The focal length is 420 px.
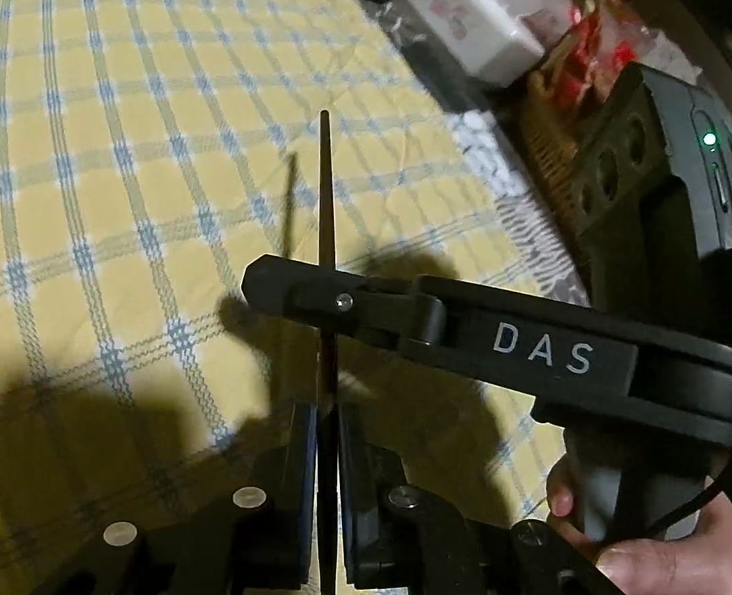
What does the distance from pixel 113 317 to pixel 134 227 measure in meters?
0.041

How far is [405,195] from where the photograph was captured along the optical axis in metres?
0.264

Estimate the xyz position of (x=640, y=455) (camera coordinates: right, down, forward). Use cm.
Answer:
(7.9, 4.3, 9.3)

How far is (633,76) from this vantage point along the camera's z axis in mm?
98

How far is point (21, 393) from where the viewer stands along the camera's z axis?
106 millimetres

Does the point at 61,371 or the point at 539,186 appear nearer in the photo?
the point at 61,371

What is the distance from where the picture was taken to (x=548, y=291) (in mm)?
341

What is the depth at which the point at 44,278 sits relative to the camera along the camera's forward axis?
0.406 ft

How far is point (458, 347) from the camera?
0.091 meters

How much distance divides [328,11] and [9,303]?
0.343 m

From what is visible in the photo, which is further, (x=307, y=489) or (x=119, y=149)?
(x=119, y=149)

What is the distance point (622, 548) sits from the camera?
0.089 metres

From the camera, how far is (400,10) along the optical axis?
397 millimetres

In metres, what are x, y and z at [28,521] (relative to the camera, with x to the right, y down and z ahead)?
(-0.112, 0.076, 0.090)

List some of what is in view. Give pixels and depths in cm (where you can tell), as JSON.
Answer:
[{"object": "thin dark stick", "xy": [326, 199]}, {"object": "wicker basket", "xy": [551, 145], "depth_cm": 35.9}, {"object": "white tissue box", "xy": [463, 23], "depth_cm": 36.4}]

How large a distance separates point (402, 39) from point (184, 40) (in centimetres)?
24.6

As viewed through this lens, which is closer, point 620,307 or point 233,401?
point 620,307

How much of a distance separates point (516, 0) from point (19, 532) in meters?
0.569
